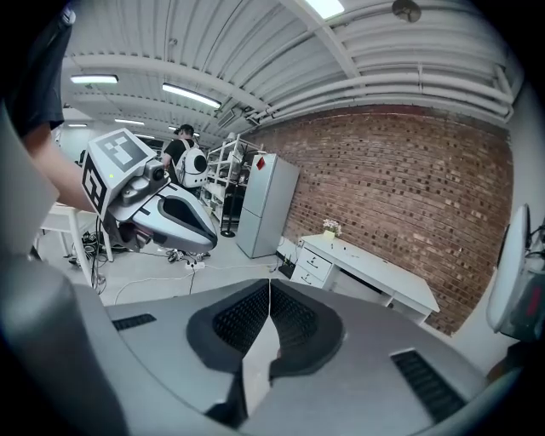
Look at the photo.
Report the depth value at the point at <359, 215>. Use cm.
132.7 cm.
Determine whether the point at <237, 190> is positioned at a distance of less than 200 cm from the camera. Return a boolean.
False
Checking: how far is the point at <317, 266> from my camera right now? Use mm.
1068 mm.
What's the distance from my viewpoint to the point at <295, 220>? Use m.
2.057 m.
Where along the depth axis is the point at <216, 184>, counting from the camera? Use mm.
3248 mm.
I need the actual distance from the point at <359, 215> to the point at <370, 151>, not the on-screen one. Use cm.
79.7 cm.
